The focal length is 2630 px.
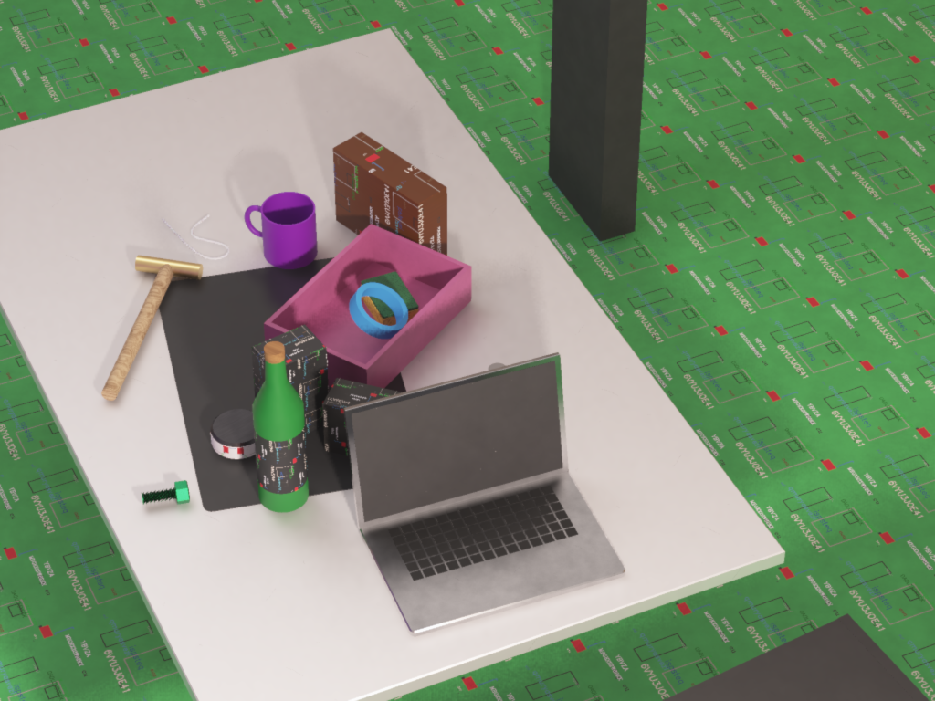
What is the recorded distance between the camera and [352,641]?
3.803 meters

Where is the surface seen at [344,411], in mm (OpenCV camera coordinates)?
(-180, 89, 3855)

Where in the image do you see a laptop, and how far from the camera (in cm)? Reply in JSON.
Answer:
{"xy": [474, 496], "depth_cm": 400.4}

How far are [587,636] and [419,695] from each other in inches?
12.70

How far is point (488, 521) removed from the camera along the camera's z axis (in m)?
3.964

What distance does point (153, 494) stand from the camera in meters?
3.995

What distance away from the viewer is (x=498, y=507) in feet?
13.082

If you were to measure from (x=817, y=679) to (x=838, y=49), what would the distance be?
274.9 cm

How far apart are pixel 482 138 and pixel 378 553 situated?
6.386 feet

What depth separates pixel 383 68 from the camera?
4847 millimetres

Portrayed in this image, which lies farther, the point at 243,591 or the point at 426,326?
the point at 426,326

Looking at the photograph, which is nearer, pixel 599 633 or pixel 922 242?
pixel 599 633

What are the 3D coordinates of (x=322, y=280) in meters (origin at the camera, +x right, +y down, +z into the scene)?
(-0.236, -0.114, 4.302)

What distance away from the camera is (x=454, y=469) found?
3968 millimetres

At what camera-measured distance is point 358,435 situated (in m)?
3.879

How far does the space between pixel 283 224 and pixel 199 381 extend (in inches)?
12.66

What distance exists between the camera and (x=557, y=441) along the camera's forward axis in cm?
401.3

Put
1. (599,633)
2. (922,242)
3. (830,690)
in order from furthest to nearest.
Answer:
(922,242), (599,633), (830,690)
